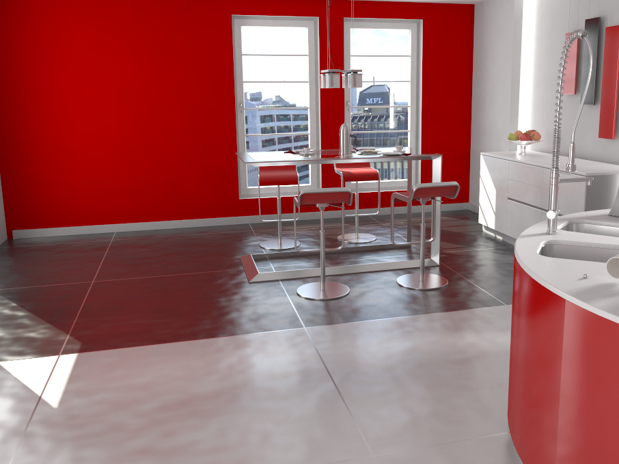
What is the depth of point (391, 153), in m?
5.261
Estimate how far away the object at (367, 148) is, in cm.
574.5
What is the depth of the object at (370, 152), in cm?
545.1
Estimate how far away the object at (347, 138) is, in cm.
538.6
